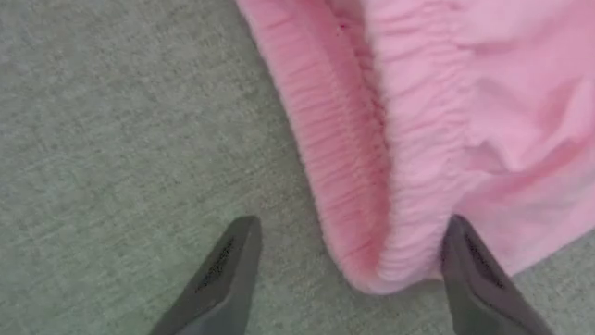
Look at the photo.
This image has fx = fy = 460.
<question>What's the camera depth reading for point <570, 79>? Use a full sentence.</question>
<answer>The distance from the camera to point <570, 79> is 108mm.</answer>
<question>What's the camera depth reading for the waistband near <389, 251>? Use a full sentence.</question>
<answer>The distance from the camera to the waistband near <389, 251> is 94mm.</answer>
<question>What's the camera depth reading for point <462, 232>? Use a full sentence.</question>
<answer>The distance from the camera to point <462, 232> is 93mm.</answer>
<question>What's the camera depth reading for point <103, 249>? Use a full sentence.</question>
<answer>The distance from the camera to point <103, 249> is 100mm.</answer>
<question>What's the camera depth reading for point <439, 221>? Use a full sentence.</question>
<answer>The distance from the camera to point <439, 221> is 94mm.</answer>
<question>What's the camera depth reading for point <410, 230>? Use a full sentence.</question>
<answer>The distance from the camera to point <410, 230> is 93mm.</answer>
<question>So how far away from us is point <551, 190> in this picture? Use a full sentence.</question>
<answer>From where the picture was taken, point <551, 190> is about 103mm away.</answer>
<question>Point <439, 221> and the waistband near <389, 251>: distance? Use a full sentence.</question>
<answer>Going straight from point <439, 221> to the waistband near <389, 251> covers 12mm.</answer>
